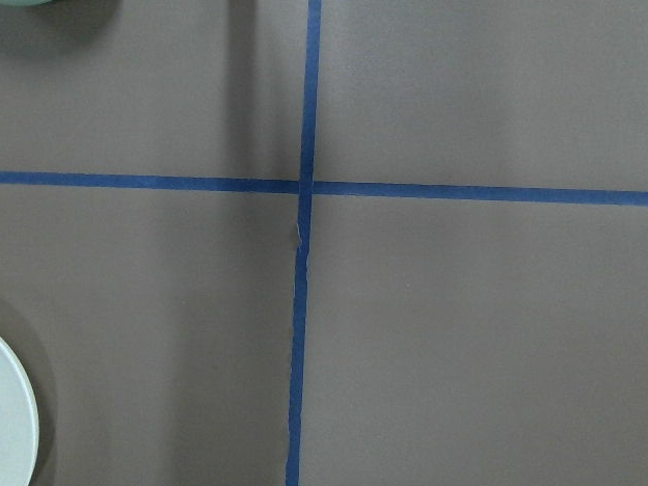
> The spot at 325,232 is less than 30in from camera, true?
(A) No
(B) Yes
B
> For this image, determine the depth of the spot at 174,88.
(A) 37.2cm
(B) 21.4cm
A
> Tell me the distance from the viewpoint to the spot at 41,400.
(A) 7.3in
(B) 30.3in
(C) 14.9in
C
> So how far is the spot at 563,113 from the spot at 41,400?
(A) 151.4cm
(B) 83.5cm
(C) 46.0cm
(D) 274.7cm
C
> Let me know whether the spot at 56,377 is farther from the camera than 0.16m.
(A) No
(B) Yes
B
